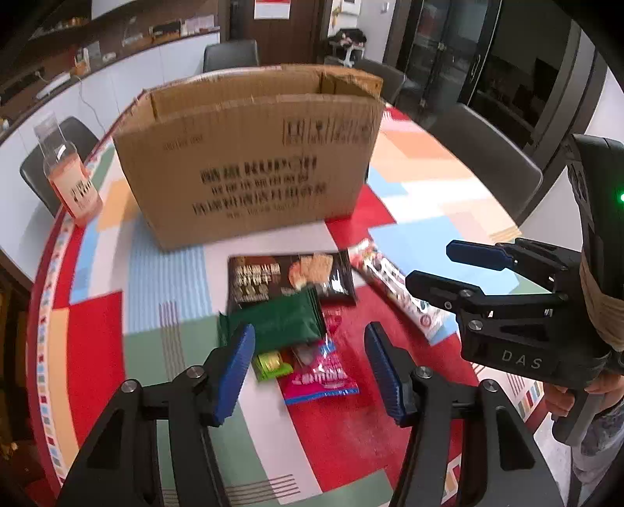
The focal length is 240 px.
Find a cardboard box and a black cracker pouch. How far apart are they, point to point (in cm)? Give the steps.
Cardboard box: pixel (228, 153), depth ≈ 16.8 cm
Black cracker pouch: pixel (256, 279), depth ≈ 21.8 cm
Offset in the image plane ≈ 10.2 cm
Depth offset = 21.8 − 16.8 = 5.0 cm
Straight-line distance = √(offset in the image plane² + depth offset²) = √(10.2² + 5.0²) = 11.4 cm
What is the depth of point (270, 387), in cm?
18.1
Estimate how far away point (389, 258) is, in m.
0.250
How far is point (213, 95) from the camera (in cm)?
22.4
